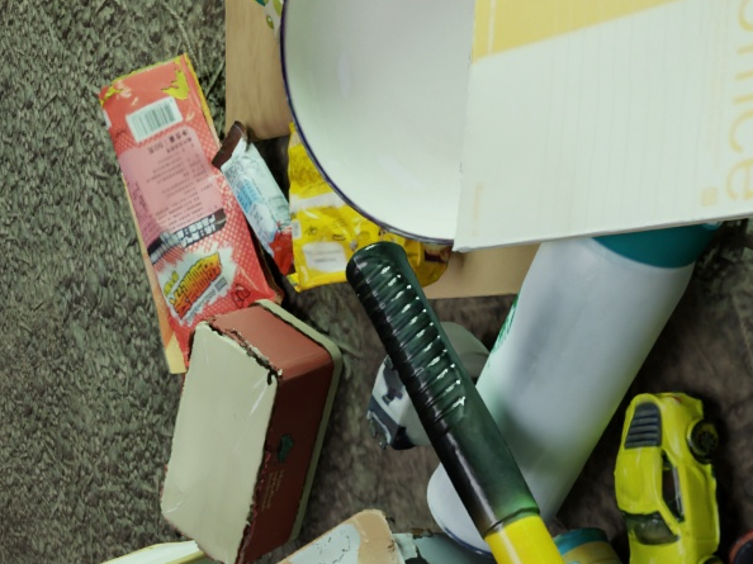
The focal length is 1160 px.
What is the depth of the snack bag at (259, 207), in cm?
78.1
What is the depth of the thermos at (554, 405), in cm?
53.2
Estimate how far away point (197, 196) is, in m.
0.81
